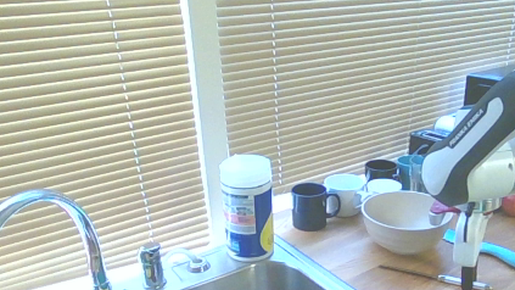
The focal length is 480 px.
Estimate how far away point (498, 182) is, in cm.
69.3
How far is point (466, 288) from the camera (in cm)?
88.6
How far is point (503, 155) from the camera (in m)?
0.692
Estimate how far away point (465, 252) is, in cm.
79.2
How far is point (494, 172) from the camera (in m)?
0.688
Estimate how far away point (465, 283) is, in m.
0.881
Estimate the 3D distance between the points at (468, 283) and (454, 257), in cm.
10.9
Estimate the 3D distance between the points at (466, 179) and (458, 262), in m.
0.188
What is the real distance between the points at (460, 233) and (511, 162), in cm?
15.1
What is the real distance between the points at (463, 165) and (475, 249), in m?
0.200
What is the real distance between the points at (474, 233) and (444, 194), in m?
0.127
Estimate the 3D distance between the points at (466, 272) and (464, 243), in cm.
10.6
